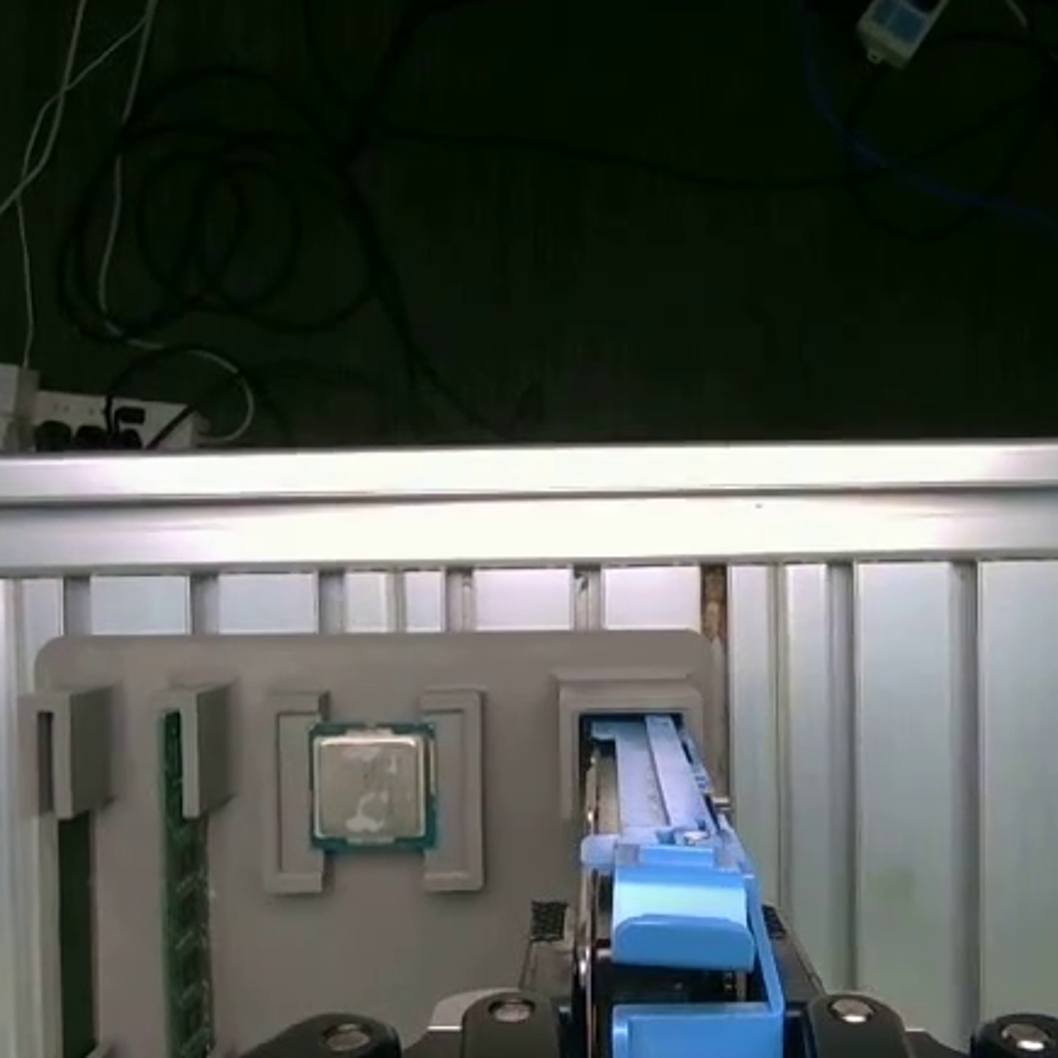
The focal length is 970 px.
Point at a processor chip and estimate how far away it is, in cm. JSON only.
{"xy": [373, 781], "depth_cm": 28.0}
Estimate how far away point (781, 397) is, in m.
1.138
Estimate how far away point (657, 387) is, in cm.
113.2
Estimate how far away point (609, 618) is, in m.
0.301
